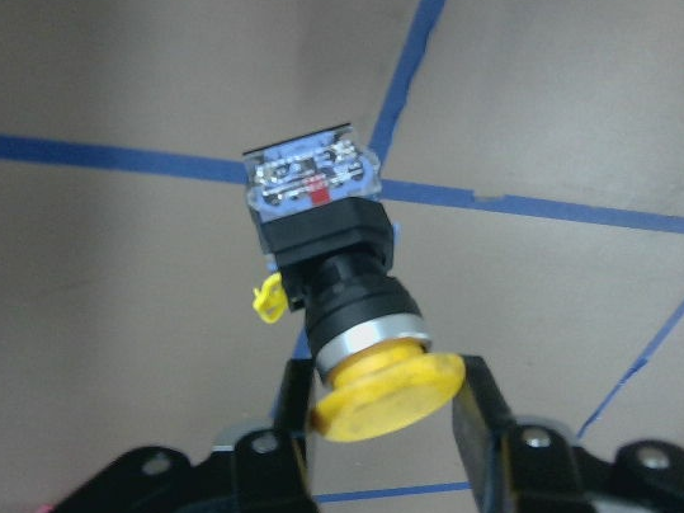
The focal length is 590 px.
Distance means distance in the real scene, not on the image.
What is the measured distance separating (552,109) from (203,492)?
0.702 ft

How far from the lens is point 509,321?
0.334m

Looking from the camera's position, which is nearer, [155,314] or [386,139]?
[386,139]

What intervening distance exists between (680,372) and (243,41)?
387mm

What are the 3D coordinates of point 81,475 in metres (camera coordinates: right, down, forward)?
(-0.139, 0.117, 0.320)

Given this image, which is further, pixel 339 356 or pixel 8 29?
pixel 8 29

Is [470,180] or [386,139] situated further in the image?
[470,180]

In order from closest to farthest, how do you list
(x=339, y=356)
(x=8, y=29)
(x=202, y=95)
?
(x=339, y=356)
(x=8, y=29)
(x=202, y=95)

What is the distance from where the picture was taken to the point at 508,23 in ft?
0.731

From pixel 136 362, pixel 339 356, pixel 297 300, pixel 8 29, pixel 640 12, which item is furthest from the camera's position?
pixel 136 362

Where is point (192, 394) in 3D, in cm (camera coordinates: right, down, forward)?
(-7.6, 7.0, 30.2)

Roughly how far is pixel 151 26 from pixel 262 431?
14.1 centimetres

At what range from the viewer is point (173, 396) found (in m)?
0.300

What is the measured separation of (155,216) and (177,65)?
0.062 metres

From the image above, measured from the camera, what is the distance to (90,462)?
315mm

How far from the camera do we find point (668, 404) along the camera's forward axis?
17.62 inches

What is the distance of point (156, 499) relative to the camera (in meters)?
0.097

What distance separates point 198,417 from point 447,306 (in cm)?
14.3

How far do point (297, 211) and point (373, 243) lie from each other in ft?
0.067

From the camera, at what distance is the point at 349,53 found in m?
0.214

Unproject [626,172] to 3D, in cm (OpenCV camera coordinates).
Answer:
(13.8, -4.1, 28.7)

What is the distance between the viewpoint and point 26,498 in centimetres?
32.0

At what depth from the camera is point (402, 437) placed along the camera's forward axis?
0.377 meters
